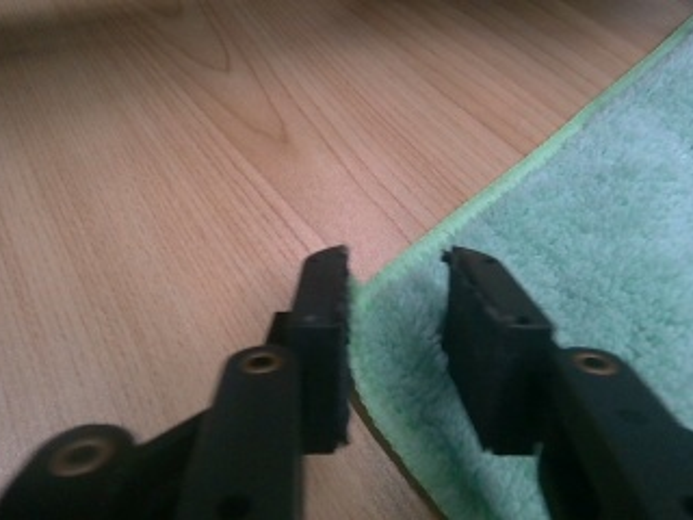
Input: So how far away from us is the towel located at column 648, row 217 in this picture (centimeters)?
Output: About 12.9 cm.
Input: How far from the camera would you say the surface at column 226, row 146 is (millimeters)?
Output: Maybe 144 mm.
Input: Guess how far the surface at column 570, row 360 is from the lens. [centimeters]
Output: The camera is 6.8 cm from the surface at column 570, row 360.
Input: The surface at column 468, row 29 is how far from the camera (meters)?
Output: Its depth is about 0.174 m.
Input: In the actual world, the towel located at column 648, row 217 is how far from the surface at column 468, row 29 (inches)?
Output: It comes to 3.8 in.
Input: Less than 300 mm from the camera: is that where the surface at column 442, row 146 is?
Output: Yes.
